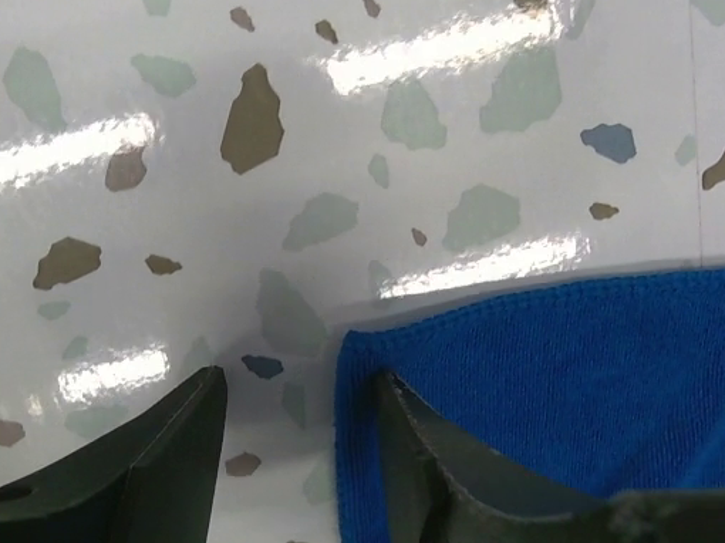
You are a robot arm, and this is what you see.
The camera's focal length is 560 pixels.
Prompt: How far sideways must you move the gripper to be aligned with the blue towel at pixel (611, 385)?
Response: right by 3.6 inches

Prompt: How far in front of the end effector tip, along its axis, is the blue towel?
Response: 0.2 inches

